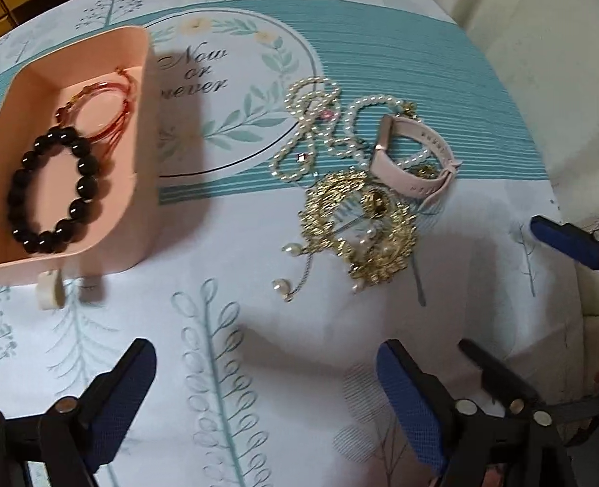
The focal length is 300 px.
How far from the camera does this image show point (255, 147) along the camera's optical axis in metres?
0.189

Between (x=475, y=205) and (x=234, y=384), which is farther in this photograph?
(x=475, y=205)

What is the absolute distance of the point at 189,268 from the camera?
0.164m

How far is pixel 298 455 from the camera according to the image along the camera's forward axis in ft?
0.477

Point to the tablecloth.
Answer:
(314, 312)

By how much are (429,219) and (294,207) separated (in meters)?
0.094

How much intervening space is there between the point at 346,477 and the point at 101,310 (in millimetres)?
183

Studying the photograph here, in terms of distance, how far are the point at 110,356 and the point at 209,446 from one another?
0.257ft

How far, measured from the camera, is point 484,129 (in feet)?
0.760

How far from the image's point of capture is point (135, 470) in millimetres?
126

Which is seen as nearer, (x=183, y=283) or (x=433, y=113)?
(x=183, y=283)

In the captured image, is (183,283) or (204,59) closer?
(183,283)

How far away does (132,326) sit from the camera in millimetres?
150

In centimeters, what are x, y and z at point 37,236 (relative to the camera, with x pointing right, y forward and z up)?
(-16.5, 14.0, 0.7)

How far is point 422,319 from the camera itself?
177mm

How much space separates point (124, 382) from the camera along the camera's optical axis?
0.250ft

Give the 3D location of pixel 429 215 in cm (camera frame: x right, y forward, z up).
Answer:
(9.1, 19.6, 2.0)

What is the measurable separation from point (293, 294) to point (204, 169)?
0.309ft
